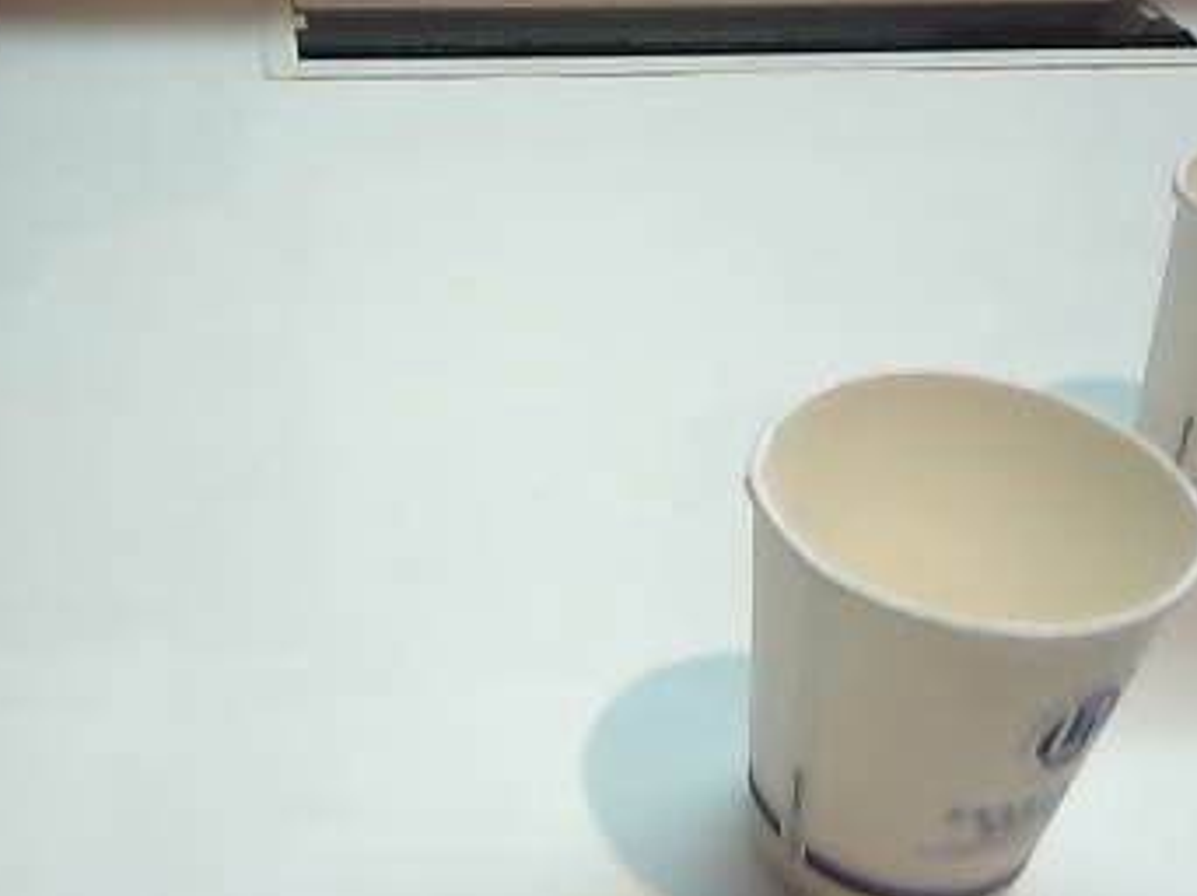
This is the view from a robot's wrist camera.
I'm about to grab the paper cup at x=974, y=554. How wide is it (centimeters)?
6.5 centimeters.
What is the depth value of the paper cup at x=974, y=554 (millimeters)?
307 millimeters.
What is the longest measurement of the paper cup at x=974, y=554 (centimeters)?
9.9 centimeters.
